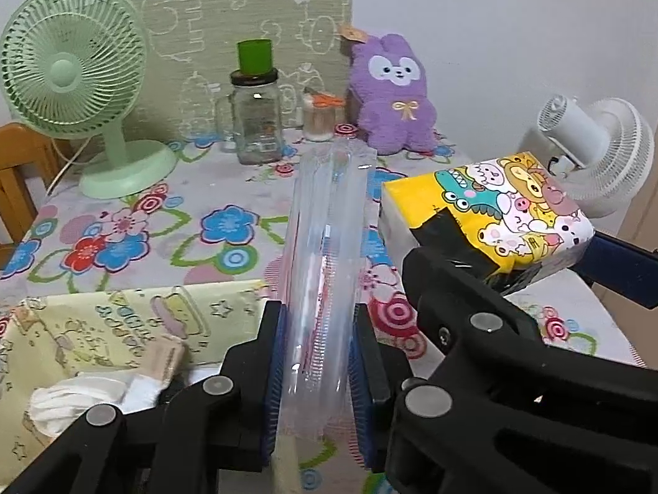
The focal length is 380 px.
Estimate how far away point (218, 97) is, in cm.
66.7
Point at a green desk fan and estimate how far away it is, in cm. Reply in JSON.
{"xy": [71, 55], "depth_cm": 36.4}
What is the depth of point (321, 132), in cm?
66.4
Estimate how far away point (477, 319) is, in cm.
7.4
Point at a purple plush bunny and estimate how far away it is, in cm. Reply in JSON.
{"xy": [395, 116], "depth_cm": 59.3}
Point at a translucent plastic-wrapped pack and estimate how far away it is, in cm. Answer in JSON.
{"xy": [326, 229], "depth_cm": 12.6}
